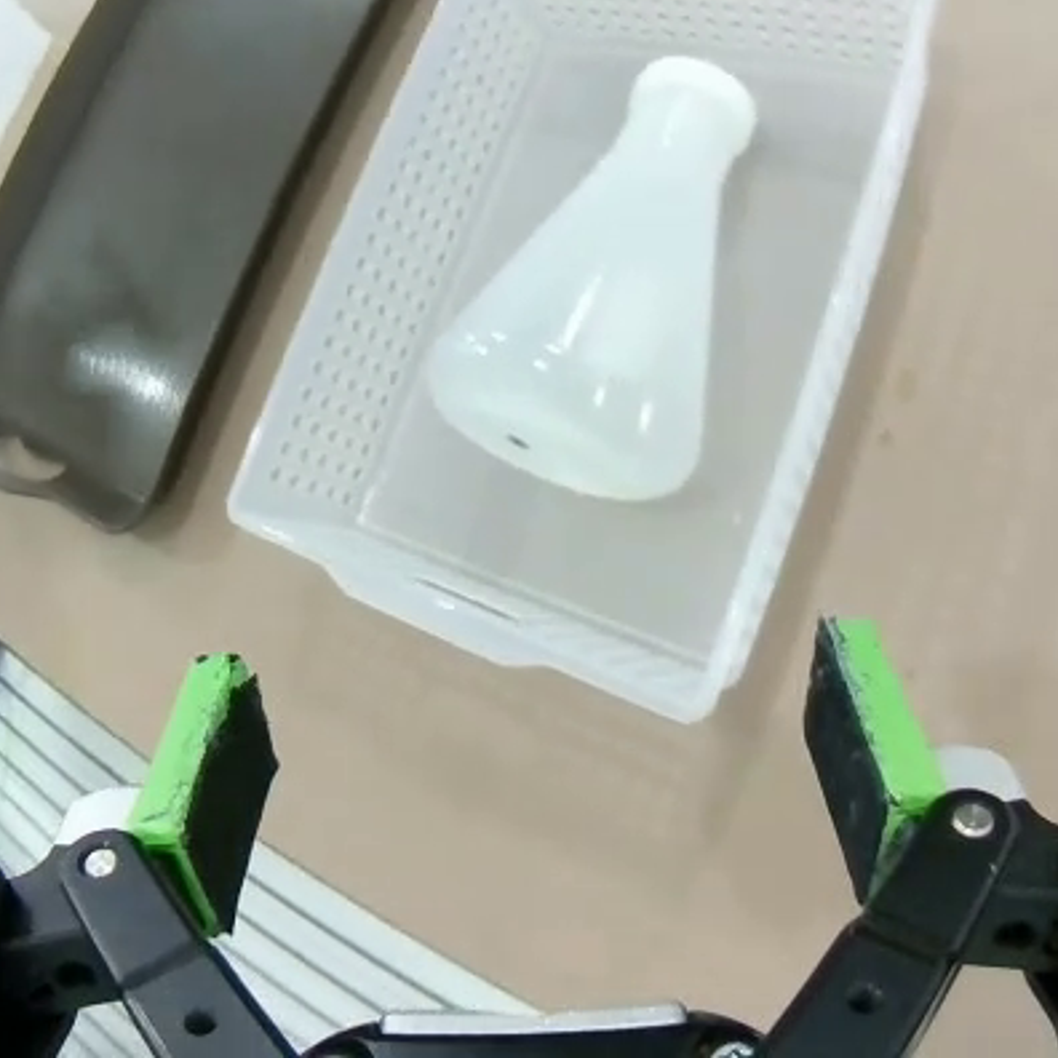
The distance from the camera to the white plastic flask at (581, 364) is 33.4 centimetres.
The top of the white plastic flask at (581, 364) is 8.8 centimetres above the table.
